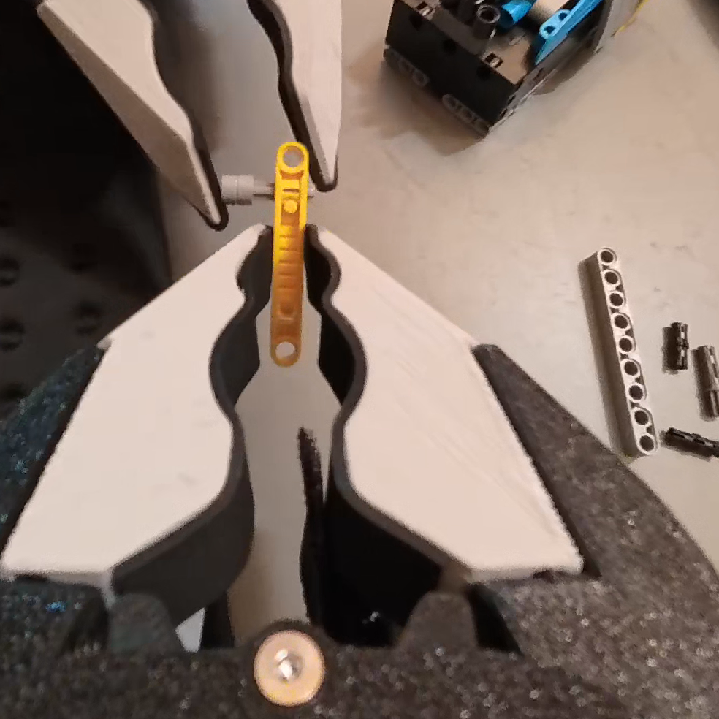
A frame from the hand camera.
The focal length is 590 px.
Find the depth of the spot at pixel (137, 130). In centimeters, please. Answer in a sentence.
Looking through the camera, the spot at pixel (137, 130) is about 13.2 centimeters away.

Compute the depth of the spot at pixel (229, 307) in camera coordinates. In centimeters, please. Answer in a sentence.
The spot at pixel (229, 307) sits 10.1 centimeters from the camera.

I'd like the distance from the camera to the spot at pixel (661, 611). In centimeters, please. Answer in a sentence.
The spot at pixel (661, 611) has a depth from the camera of 6.7 centimeters.

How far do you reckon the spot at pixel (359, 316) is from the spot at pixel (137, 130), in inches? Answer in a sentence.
The distance from the spot at pixel (359, 316) to the spot at pixel (137, 130) is 3.1 inches.

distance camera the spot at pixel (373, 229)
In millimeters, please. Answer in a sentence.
The spot at pixel (373, 229) lies at roughly 216 millimeters from the camera.

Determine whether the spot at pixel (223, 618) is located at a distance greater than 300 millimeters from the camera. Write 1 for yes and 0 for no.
0

